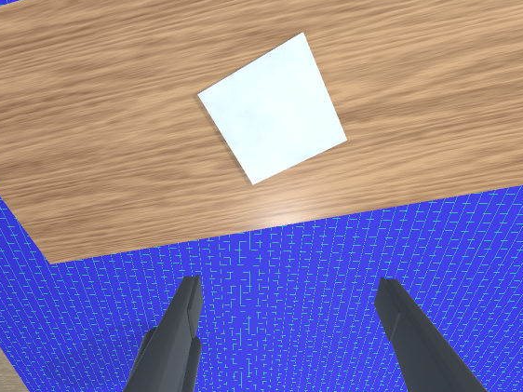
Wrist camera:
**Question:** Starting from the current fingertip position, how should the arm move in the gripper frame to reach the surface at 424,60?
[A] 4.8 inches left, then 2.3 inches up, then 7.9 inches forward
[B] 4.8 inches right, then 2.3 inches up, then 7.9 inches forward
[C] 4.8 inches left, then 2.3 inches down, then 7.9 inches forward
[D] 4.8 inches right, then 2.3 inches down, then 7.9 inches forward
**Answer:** [B]

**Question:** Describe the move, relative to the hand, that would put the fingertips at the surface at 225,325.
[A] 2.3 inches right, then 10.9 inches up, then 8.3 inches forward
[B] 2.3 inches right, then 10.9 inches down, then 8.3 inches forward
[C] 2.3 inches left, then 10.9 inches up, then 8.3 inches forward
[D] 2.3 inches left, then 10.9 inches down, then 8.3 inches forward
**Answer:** [D]

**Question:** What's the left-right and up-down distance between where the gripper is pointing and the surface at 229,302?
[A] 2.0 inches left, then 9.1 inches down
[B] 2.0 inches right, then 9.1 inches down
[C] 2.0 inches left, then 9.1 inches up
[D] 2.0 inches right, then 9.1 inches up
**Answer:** [A]

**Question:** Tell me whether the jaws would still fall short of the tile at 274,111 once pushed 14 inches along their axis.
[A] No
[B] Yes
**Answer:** [A]

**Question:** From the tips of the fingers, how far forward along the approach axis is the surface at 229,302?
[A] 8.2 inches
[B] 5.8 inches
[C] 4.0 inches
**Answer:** [A]

